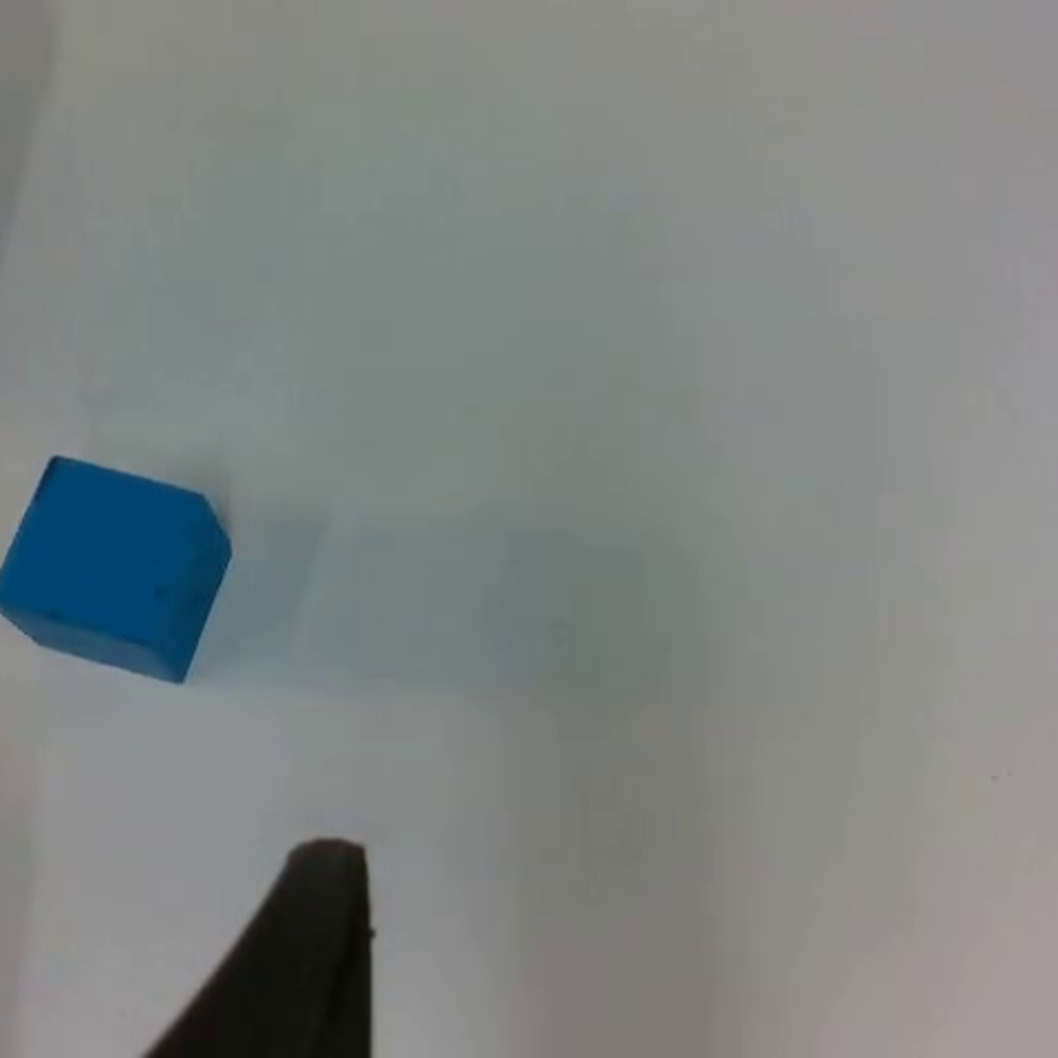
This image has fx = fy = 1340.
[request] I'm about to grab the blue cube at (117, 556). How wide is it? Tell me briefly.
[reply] Side to side, the width of the blue cube at (117, 556) is about 6.4 cm.
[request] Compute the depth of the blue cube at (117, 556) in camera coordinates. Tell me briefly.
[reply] The z-distance from the camera to the blue cube at (117, 556) is 39.2 cm.
